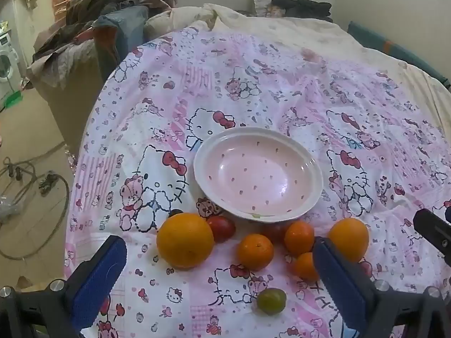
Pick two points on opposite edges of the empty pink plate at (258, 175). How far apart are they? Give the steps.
Physical span ≈ 19.7 cm
Edge pixels: (197, 153), (320, 195)
Span in the image = sqrt((320 - 197)^2 + (195 - 153)^2) = 130 px
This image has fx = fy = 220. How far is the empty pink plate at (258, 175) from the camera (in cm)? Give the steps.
Depth = focal length * physical span / span in the image = 220 * 19.7 / 130 = 33.3 cm
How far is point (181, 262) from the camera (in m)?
0.216
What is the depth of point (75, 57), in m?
0.540
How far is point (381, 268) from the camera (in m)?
0.225
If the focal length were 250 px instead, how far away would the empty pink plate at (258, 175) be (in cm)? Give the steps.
Depth = focal length * physical span / span in the image = 250 * 19.7 / 130 = 37.9 cm
